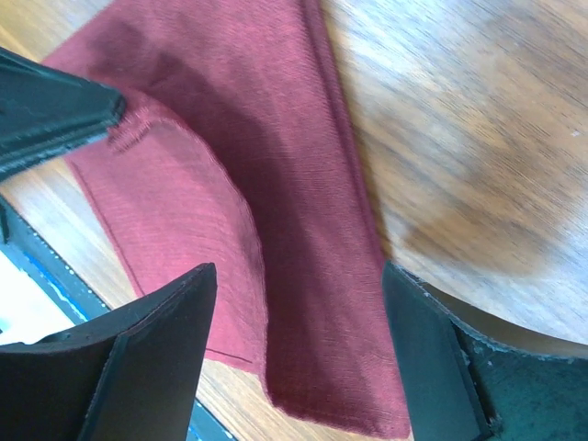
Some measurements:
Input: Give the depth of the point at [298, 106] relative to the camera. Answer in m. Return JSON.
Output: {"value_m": 0.15}
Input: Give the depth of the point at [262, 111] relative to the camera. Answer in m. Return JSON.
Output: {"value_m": 0.16}
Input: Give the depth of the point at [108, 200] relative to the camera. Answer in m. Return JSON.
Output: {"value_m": 0.28}
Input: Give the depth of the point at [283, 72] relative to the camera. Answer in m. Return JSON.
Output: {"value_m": 0.15}
